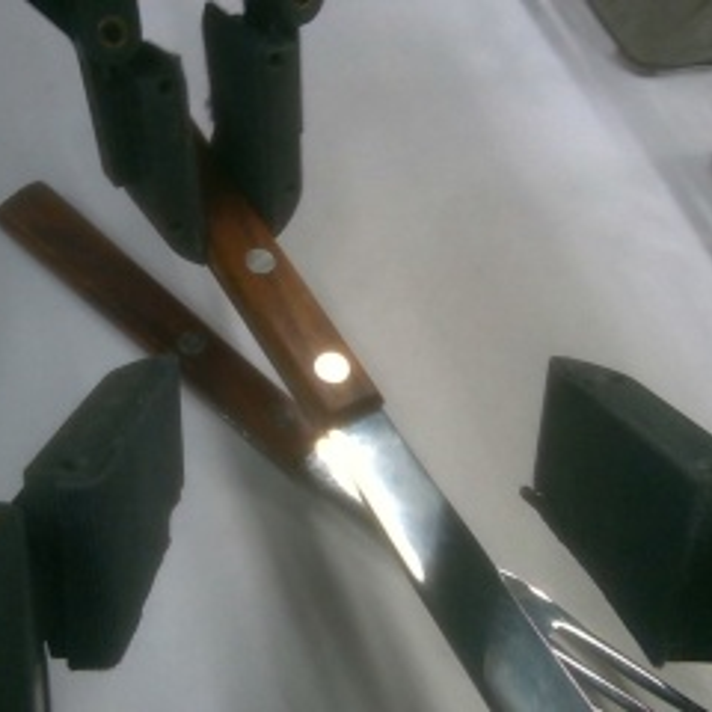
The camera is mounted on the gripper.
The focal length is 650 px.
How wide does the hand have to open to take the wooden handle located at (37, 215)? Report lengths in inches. 0.5 in
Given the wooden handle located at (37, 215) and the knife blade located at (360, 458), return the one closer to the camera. the knife blade
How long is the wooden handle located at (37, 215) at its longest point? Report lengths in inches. 3.8 in
